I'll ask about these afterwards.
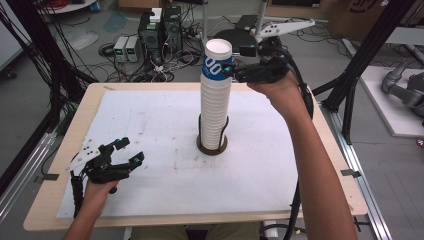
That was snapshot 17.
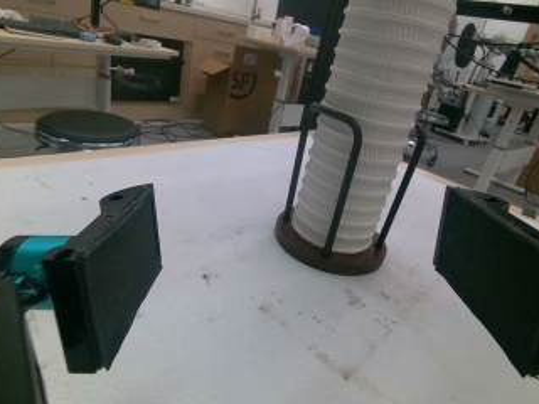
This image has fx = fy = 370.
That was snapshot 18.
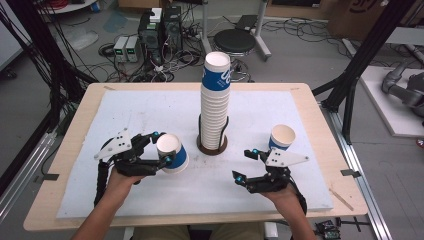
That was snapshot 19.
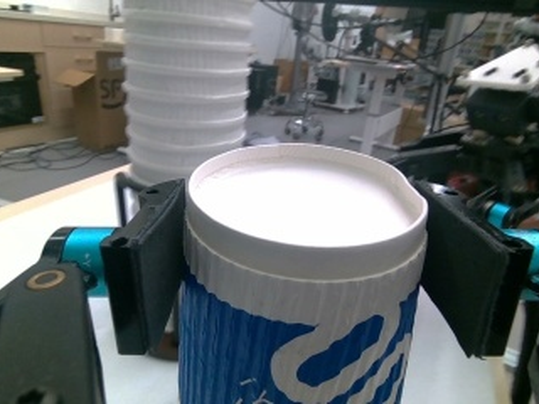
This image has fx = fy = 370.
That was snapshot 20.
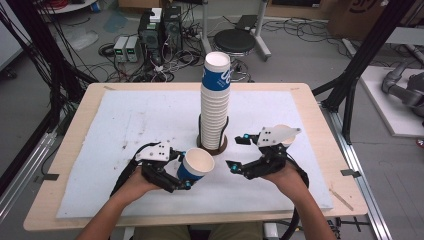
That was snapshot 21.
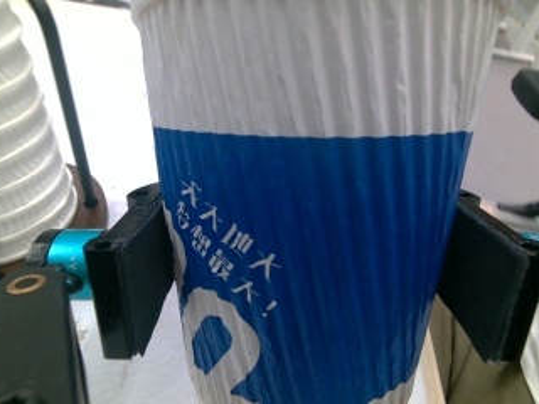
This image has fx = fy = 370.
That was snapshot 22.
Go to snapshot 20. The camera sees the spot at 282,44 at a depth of 439.6 cm.
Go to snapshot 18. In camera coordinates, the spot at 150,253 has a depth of 9.4 cm.
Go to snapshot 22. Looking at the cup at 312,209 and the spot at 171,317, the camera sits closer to the cup at 312,209.
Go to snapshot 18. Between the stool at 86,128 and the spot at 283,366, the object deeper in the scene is the stool at 86,128.
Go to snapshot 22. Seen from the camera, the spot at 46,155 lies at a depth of 17.7 cm.
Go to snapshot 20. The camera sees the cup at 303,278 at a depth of 7.1 cm.
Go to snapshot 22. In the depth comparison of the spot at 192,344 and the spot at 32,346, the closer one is the spot at 32,346.
